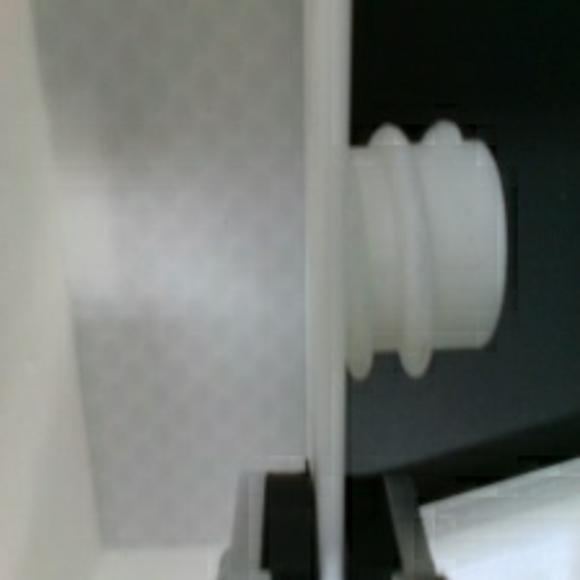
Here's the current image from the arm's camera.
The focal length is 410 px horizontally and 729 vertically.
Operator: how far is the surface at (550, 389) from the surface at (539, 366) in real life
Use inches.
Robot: 0.2
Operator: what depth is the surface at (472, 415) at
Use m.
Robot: 0.114
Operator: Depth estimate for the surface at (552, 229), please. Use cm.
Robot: 10.4
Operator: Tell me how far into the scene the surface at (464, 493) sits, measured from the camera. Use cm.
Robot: 11.8
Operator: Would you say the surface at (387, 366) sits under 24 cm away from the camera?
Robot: yep
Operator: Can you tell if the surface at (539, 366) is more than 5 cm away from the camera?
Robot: yep
